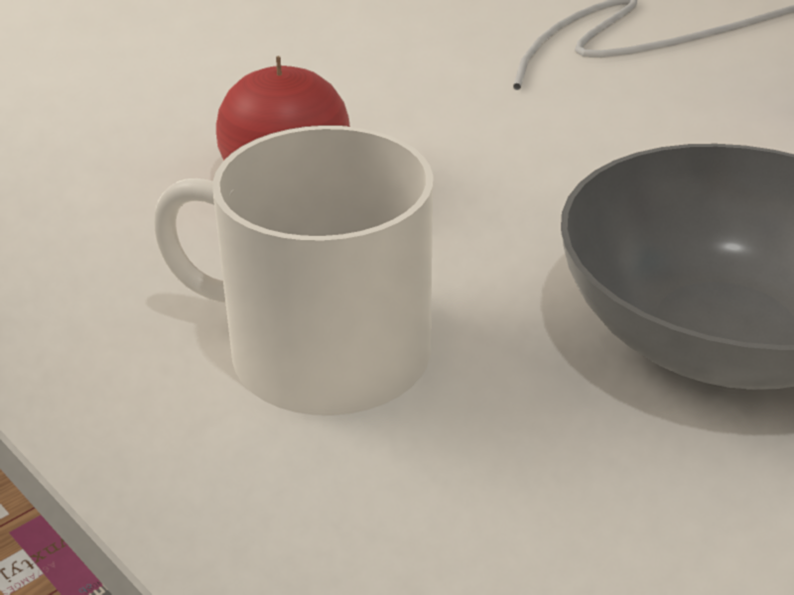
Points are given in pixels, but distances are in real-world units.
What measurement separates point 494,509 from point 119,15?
53.3 cm

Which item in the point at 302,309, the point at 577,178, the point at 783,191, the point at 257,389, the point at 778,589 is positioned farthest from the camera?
the point at 577,178

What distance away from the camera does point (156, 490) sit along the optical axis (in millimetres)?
476

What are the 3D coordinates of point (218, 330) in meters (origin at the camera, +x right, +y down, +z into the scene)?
(-0.084, 0.016, 0.558)

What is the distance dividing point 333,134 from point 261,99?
9.8cm

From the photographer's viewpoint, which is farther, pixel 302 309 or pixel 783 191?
pixel 783 191

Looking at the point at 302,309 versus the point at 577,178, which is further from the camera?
the point at 577,178

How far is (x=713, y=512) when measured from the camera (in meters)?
0.47

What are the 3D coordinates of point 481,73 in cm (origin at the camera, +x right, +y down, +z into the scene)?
(5.5, -14.5, 77.2)

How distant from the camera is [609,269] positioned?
0.57m

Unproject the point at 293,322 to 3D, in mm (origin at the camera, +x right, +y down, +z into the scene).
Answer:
(-42, 10, 483)

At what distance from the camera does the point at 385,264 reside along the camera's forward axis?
47.3 cm

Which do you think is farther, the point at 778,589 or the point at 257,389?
the point at 257,389

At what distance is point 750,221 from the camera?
0.59 m

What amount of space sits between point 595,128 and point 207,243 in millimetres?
248

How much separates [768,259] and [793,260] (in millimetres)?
12

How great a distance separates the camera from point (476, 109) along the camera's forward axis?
73.3 cm

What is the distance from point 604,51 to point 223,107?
0.941 ft

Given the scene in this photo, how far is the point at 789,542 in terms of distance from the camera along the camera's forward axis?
45.2 cm

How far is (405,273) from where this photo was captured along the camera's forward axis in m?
0.48

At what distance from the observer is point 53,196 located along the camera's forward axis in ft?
2.15

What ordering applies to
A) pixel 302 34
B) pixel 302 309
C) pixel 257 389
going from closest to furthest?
pixel 302 309 < pixel 257 389 < pixel 302 34

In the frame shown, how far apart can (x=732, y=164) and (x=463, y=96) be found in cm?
21.0
